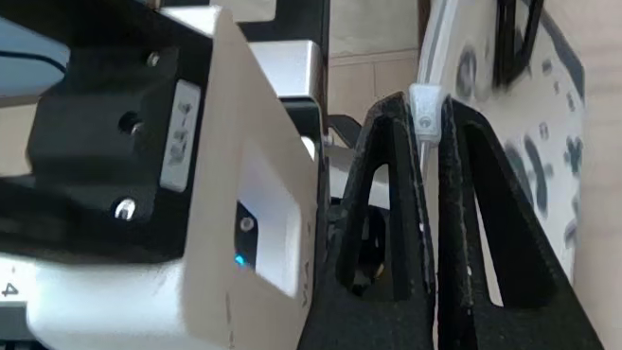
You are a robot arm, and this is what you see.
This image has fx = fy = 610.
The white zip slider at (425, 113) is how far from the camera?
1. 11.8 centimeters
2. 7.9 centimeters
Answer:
1
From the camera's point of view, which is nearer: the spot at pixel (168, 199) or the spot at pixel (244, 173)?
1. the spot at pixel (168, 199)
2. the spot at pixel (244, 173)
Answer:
1
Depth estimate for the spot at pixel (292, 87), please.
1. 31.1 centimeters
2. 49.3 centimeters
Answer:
2
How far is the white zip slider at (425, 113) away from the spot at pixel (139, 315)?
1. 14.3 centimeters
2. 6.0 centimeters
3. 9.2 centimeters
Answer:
1
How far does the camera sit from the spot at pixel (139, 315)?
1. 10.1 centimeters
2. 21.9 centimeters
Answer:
2
